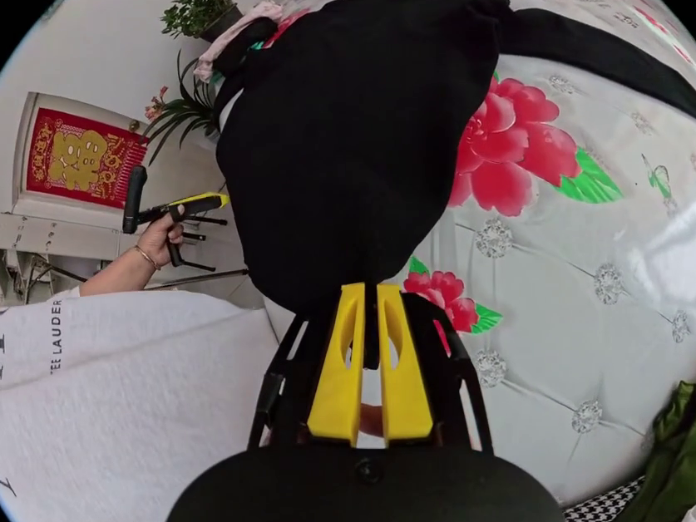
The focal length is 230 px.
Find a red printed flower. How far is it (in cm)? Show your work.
Pixel: (443, 290)
Opposite edges: (417, 273), (477, 320)
Span in the image = sqrt((477 - 417)**2 + (320 - 273)**2) = 76 px
Actual span ~ 7.1 cm
Distance from the camera = focal length * actual span / span in the image = 230 * 7.1 / 76 = 21.5 cm
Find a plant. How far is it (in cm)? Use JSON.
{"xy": [194, 107], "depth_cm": 89.3}
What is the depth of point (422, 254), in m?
0.216
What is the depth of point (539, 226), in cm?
16.7
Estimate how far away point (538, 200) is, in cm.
16.7
